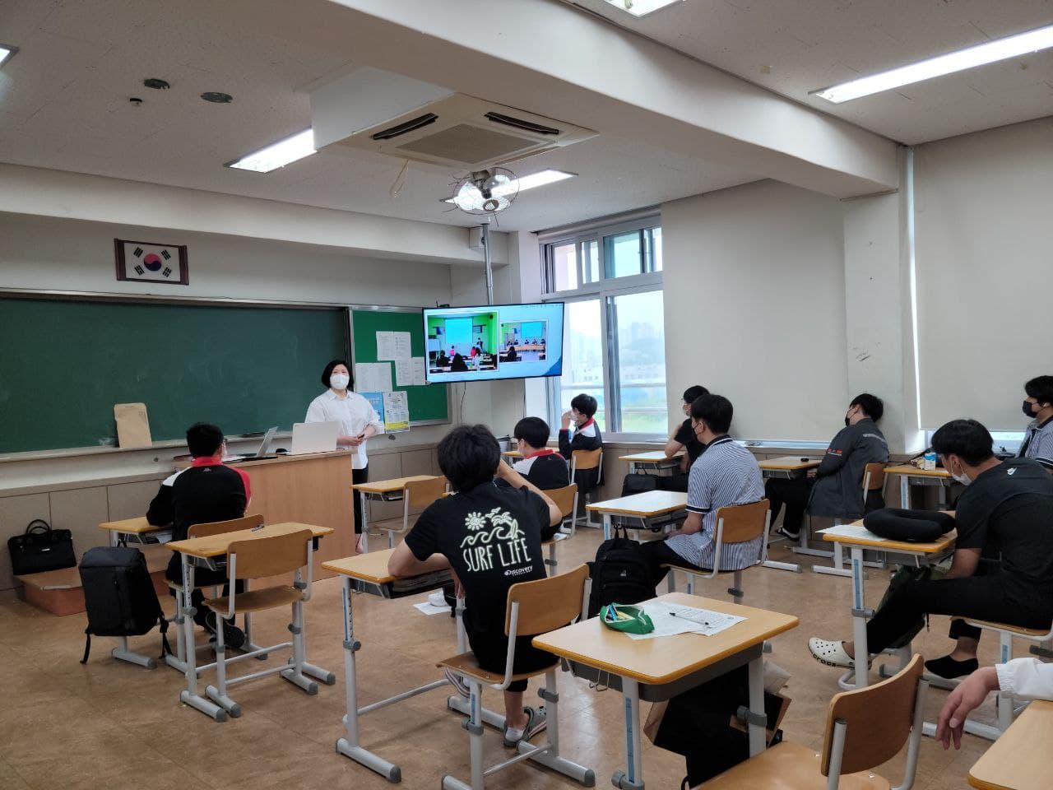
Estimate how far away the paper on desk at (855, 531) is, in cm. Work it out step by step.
Opposite edges: (822, 529), (886, 538)
Real size ≈ 27.7 cm
Apparent size = √((886 - 822)² + (538 - 529)²) = 65 px
Focal length ≈ 780 px
Distance from the camera = focal length · real size / apparent size = 780 · 27.7 / 65 = 332.4 cm
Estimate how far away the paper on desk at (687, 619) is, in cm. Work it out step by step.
Opposite edges: (629, 634), (744, 618)
Real size ≈ 32.3 cm
Apparent size = √((744 - 629)² + (634 - 618)²) = 116 px
Distance from the camera = focal length · real size / apparent size = 780 · 32.3 / 116 = 217.2 cm
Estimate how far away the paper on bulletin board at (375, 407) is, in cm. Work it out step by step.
Opposite edges: (380, 392), (380, 423)
Real size ≈ 32.7 cm
Apparent size = 423 - 392 = 31 px
Distance from the camera = focal length · real size / apparent size = 780 · 32.7 / 31 = 822.8 cm
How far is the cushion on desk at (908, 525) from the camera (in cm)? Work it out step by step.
Opposite edges: (863, 522), (954, 529)
Real size ≈ 36.9 cm
Apparent size = √((954 - 863)² + (529 - 522)²) = 91 px
Distance from the camera = focal length · real size / apparent size = 780 · 36.9 / 91 = 316.3 cm
